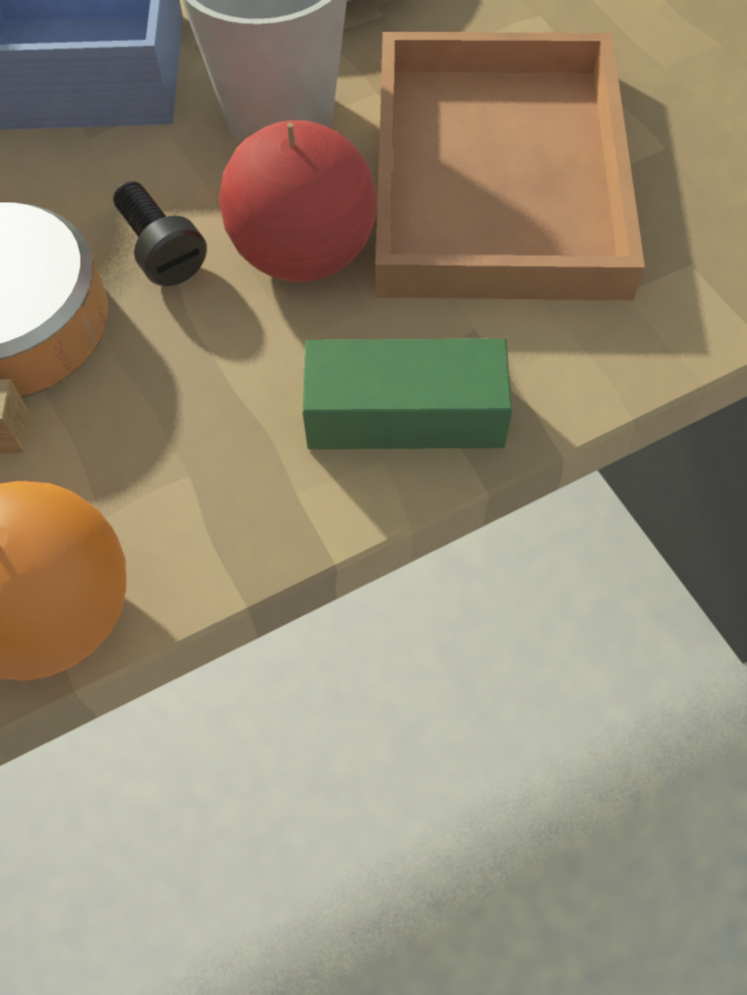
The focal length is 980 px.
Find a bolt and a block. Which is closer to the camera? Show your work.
Bolt: pixel (160, 237), depth ~ 41.2 cm
Block: pixel (407, 394), depth ~ 37.4 cm
Comparison: 37.4 < 41.2
Closer to the camera: block
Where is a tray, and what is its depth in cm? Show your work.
Position in the image: (504, 169)
Edge pixels: (378, 164), (629, 167)
Size in pixels = sqrt((629 - 378)**2 + (167 - 164)**2) = 251 px
True size ~ 11.3 cm
Distance = focal length * true size / size in pixels = 980 * 11.3 / 251 = 44.1 cm
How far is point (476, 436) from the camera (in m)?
0.387
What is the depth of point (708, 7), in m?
0.527
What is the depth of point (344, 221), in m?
0.397
